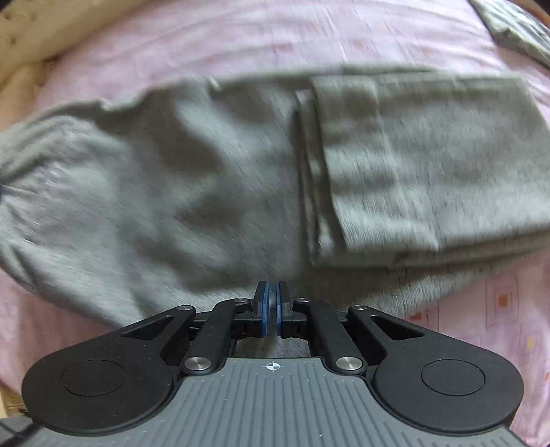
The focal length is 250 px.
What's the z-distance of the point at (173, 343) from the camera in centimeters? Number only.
6.9
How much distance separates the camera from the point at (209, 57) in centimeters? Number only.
24.4
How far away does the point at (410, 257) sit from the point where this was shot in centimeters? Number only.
13.8
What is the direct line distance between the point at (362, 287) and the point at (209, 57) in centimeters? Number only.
28.6
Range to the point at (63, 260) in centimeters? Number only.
17.7
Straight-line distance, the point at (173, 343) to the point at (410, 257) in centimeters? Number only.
13.4
